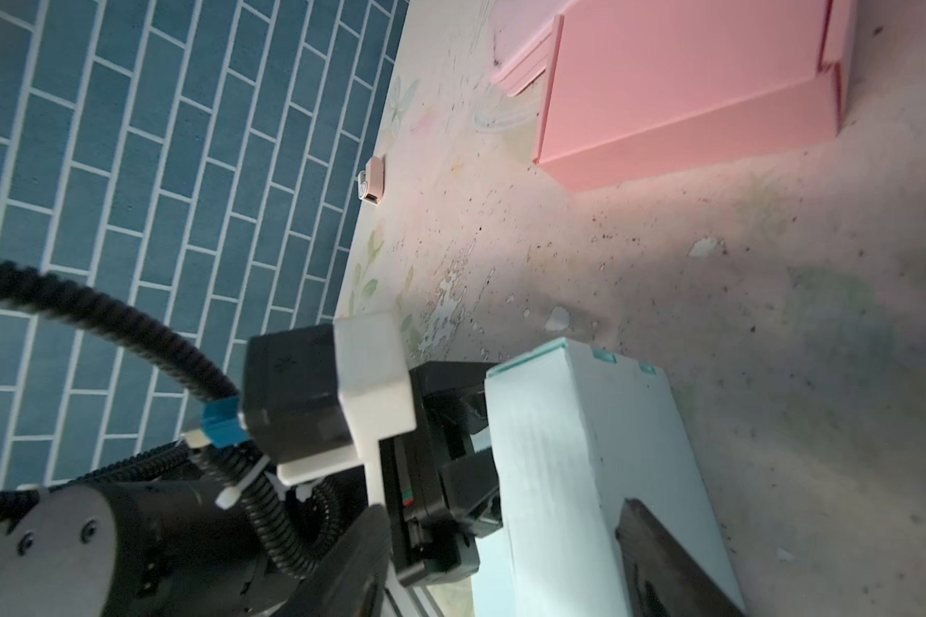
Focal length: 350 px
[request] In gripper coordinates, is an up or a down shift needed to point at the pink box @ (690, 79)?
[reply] Up.
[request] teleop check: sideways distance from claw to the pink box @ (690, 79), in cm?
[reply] 9.5 cm right.
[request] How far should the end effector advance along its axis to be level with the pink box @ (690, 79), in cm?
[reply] 13.8 cm.
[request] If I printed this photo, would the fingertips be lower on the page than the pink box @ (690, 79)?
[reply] Yes.
